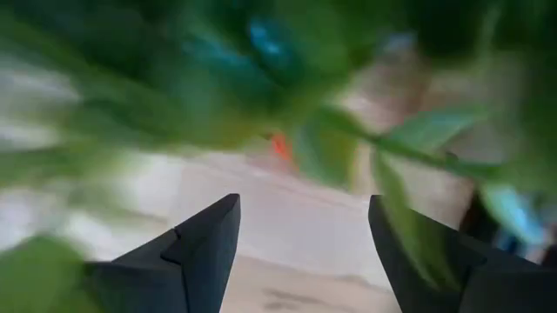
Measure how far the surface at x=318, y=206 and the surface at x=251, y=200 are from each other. 1.3 inches
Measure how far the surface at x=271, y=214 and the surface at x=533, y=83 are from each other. 5.3 inches
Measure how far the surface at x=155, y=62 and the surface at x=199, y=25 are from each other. 0.9 inches
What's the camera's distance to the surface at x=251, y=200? 5.2 inches
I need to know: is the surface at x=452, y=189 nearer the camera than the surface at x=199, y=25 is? no
